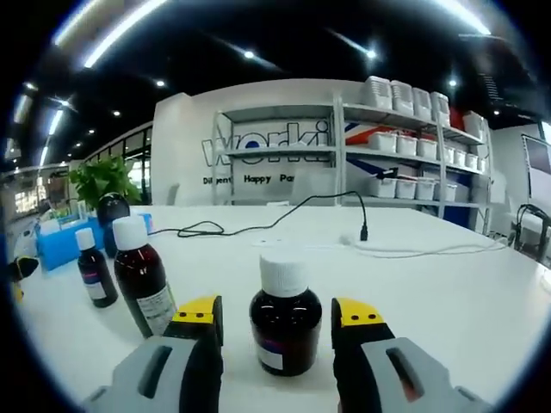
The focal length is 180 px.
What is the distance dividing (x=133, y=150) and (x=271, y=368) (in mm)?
5244

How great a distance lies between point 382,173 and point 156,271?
2.170 meters

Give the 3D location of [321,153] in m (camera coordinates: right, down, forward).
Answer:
(0.536, -0.818, 2.387)

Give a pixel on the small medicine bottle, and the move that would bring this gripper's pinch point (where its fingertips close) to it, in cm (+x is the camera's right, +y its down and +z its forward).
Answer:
[286,323], offset (-0.9, 0.2, -4.6)

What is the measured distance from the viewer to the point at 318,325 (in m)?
0.090

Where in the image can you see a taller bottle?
(141, 276)

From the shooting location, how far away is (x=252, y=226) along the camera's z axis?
0.536 meters

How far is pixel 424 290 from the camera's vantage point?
0.579 ft

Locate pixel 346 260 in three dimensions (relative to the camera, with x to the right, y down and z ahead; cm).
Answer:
(11.3, 8.4, 30.1)

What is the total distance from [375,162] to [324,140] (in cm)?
80.4

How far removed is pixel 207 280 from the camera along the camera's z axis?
0.236 m

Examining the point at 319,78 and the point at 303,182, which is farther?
the point at 319,78

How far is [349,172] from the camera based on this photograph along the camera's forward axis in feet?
7.771

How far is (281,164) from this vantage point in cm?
254.5

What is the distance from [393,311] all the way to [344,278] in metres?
0.094

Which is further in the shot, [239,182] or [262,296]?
[239,182]

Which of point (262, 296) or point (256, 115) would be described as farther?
point (256, 115)

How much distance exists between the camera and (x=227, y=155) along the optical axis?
237.9 cm

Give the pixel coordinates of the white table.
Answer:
(448, 302)

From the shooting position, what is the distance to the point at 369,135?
2.002 metres
